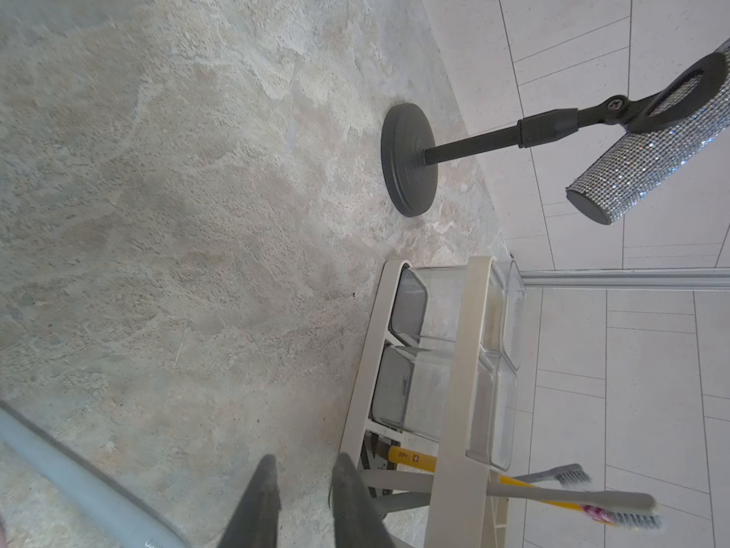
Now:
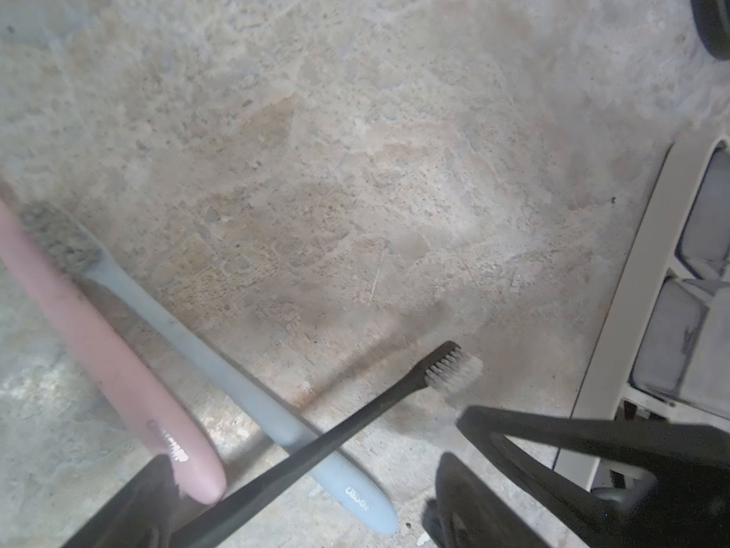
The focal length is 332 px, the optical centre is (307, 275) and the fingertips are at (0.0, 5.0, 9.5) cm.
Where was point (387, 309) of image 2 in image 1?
[188, 375]
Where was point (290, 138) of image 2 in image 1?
[108, 244]
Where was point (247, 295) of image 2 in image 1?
[55, 367]
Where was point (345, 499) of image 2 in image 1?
out of view
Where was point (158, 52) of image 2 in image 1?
out of view
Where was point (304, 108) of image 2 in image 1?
[121, 223]
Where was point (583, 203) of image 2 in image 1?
[334, 296]
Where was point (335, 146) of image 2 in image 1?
[146, 251]
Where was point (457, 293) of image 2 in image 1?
[246, 359]
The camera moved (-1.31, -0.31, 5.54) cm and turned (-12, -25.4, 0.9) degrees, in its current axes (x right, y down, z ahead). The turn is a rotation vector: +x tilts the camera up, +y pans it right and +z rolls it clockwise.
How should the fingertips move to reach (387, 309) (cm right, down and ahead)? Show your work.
Same point in image 1: (188, 375)
Lens distortion: small
With the camera's turn undone = (188, 375) rotated by (12, 25.4, -0.9) degrees = (343, 299)
Shift in x = 343 - 387 = -44 px
Pixels from centre = 343 - 307 = 36 px
Depth = (focal length × move right - pixels from centre × move ahead) / shift = (332 × (-1.31) - 36 × 5.54) / (-44) = (-434.92 - 199.44) / (-44) = -634.36 / (-44) = 14.4 cm
Right of the camera = (x - centre x) × depth / focal length = (387 - 307) × 14.4 / 332 = 3.5 cm
Down from the camera = (y - centre y) × depth / focal length = (309 - 275) × 14.4 / 332 = 1.5 cm
Offset = (right, down, depth) - fingertips = (3.5, 1.5, 14.4) - (0.0, 5.0, 9.5) = (3.5, -3.5, 4.9) cm
Between the fingers? no
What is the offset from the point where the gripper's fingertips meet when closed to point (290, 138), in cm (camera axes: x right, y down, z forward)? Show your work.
Same point in image 1: (108, 244)
Lens distortion: small, but non-square pixels can throw off triangulation
Depth by eye ≈ 11.4 cm
Right of the camera ≈ -0.6 cm
Down from the camera ≈ -4.4 cm
Offset = (right, down, depth) - fingertips = (-0.6, -4.4, 11.4) - (0.0, 5.0, 9.5) = (-0.6, -9.4, 1.9) cm
Between the fingers? no
